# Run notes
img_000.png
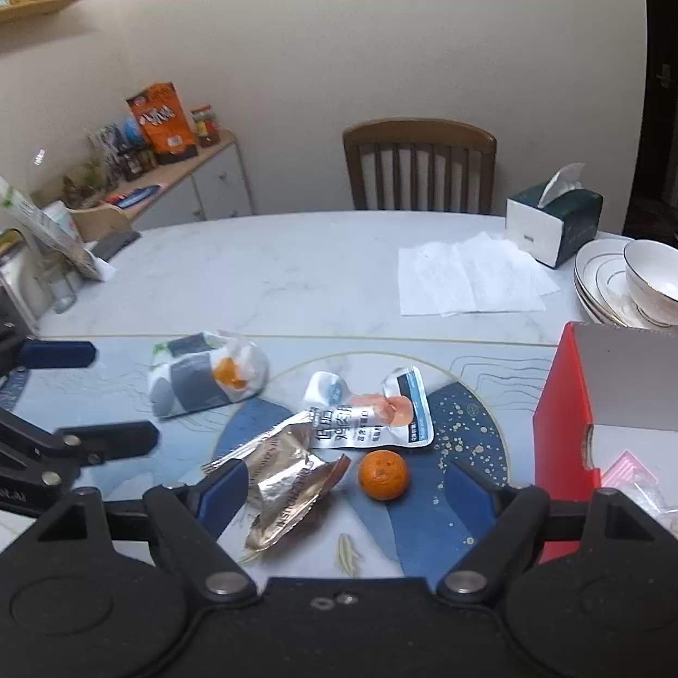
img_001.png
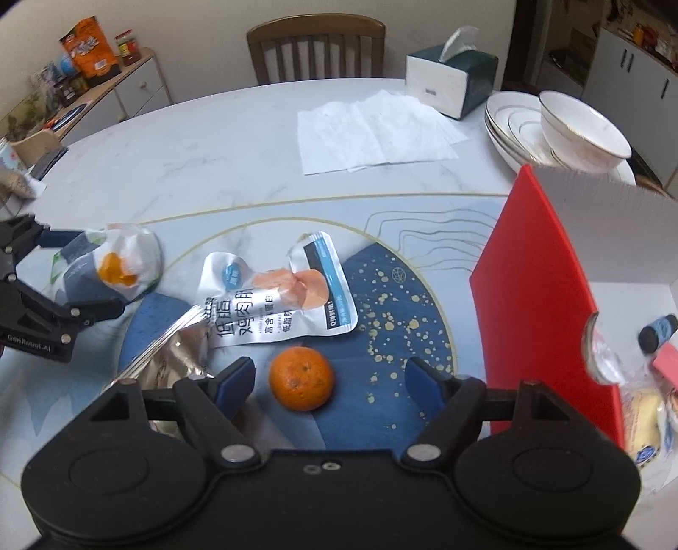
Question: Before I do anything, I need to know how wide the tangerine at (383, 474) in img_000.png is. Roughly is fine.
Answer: Around 0.04m.

